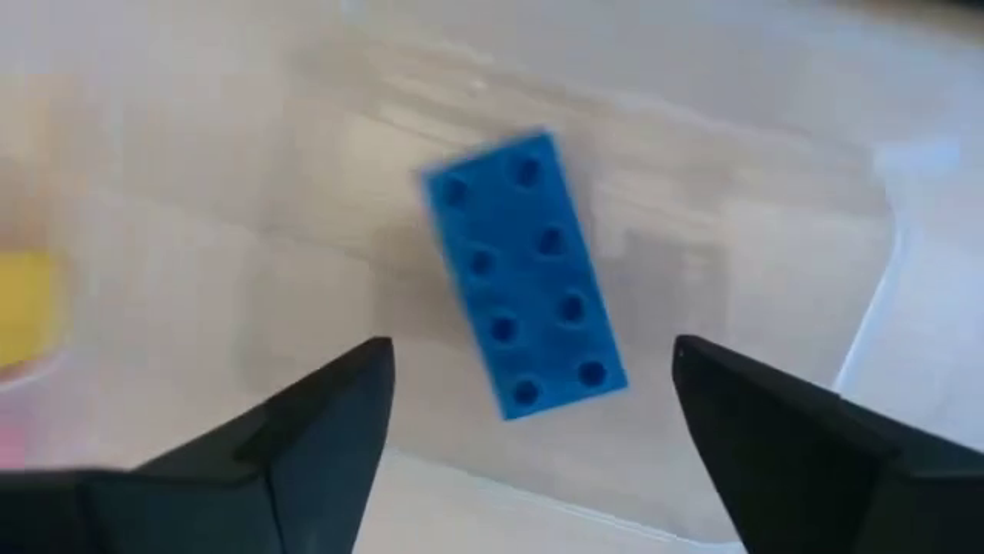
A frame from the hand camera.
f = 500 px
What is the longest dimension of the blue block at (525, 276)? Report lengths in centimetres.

6.1 centimetres.

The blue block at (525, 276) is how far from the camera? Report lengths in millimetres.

114 millimetres.

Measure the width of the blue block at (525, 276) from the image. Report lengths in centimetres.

3.1 centimetres.

